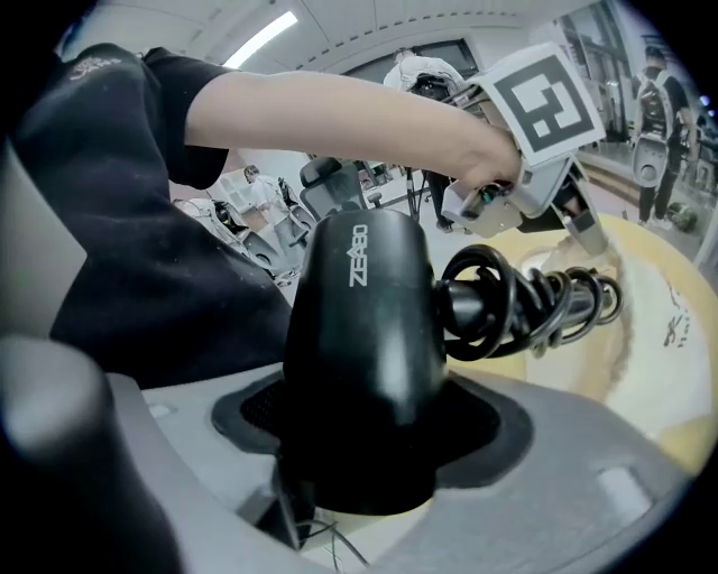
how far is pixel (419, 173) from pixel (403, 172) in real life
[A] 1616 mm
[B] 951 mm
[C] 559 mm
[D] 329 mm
D
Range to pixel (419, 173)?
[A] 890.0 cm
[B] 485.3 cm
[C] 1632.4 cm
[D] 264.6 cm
D
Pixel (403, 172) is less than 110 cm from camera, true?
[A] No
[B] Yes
A
